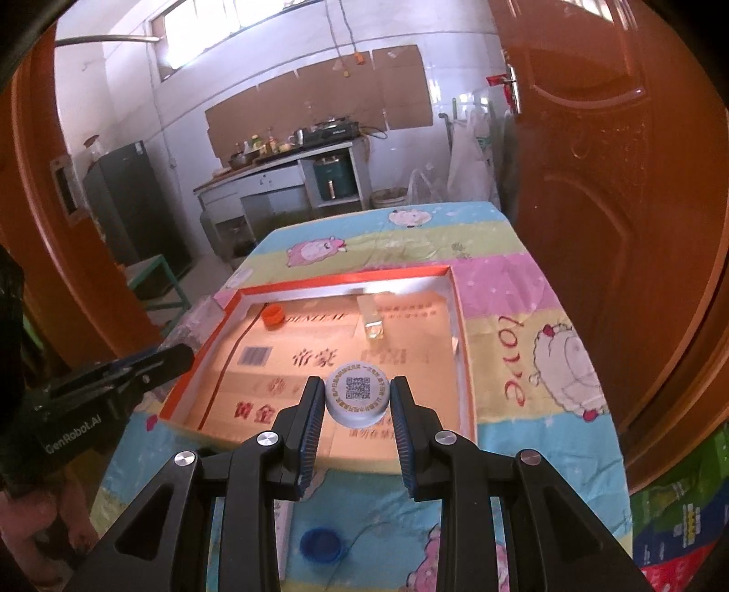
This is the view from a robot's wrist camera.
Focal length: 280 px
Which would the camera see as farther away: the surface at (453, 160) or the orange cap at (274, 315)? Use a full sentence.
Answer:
Comparing the surface at (453, 160) with the orange cap at (274, 315), the object at greater depth is the surface at (453, 160).
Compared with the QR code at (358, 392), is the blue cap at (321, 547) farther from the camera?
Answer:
Yes
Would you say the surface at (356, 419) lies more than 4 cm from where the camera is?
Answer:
Yes
